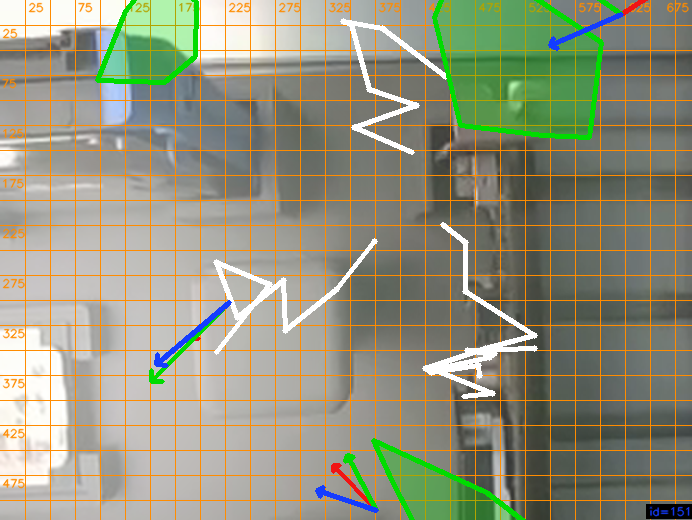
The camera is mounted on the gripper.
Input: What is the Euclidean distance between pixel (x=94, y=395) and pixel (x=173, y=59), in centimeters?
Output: 17.6 cm or so.
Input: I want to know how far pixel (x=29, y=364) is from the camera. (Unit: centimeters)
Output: Approximately 31.9 cm.
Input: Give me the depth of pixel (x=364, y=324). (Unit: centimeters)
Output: About 32.7 cm from the camera.
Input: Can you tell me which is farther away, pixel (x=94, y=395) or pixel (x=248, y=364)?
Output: Pixel (x=94, y=395) lies farther out.
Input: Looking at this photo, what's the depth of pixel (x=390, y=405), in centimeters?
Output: I'd say 32.7 cm.
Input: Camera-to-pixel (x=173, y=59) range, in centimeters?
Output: 18.4 cm, roughly.
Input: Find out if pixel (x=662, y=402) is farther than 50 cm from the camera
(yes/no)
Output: No.
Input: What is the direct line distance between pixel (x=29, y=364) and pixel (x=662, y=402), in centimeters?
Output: 20.5 cm or so.
